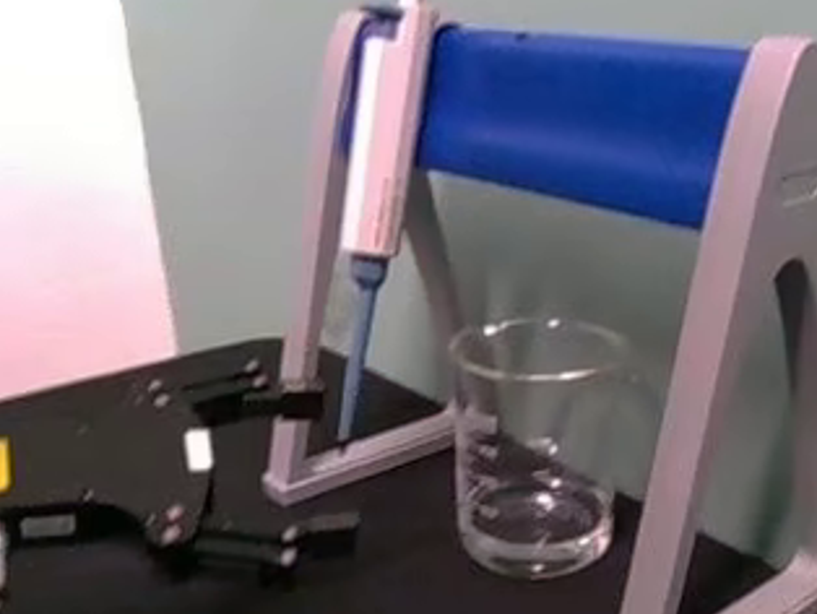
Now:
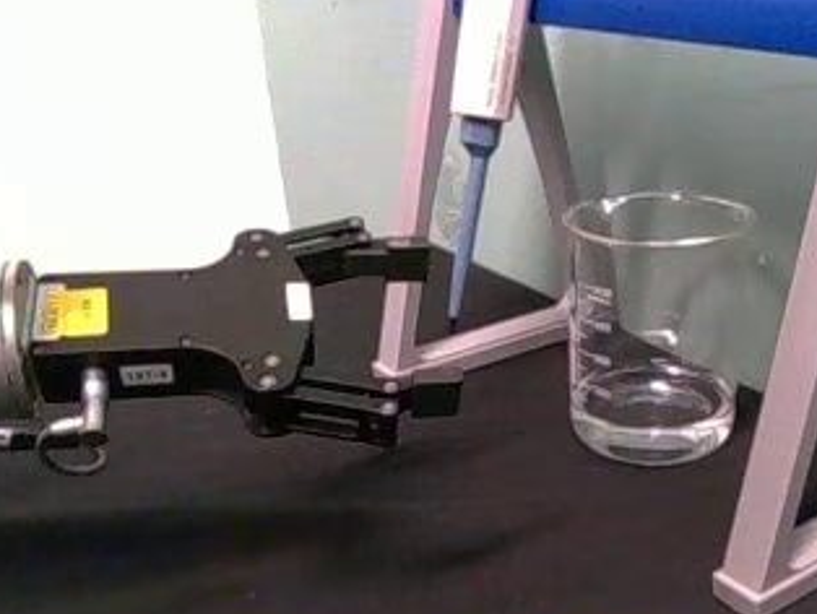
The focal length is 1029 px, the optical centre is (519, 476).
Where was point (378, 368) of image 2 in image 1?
[269, 481]
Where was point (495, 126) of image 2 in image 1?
[383, 261]
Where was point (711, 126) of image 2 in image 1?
[585, 255]
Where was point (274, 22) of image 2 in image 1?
[157, 123]
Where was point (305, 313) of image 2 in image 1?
[205, 461]
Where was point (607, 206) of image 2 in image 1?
[490, 331]
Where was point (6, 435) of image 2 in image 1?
out of view
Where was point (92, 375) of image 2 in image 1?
out of view
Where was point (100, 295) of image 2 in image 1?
out of view
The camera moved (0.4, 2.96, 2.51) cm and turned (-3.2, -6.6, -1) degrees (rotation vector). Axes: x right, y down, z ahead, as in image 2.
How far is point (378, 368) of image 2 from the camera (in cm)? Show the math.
In image 1: (269, 481)
Lens distortion: small
With the camera's turn undone = (269, 481) rotated by (3.2, 6.6, 1) degrees = (392, 421)
Shift in y = 421 - 368 = 53 px
Pixels from centre = 421 - 476 = -55 px
Depth = (focal length * move down - pixels from centre * move ahead) / shift = (1029 * 2.96 - (-55) * 2.51) / 53 = (3045.84 - (-138.05)) / 53 = 3183.89 / 53 = 60.1 cm
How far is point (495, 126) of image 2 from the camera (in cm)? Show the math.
In image 1: (383, 261)
Lens distortion: small
With the camera's turn undone = (383, 261) rotated by (3.2, 6.6, 1) degrees = (506, 201)
Shift in y = 201 - 126 = 75 px
Pixels from centre = 201 - 476 = -275 px
Depth = (focal length * move down - pixels from centre * move ahead) / shift = (1029 * 2.96 - (-275) * 2.51) / 75 = (3045.84 - (-690.25)) / 75 = 3736.09 / 75 = 49.8 cm
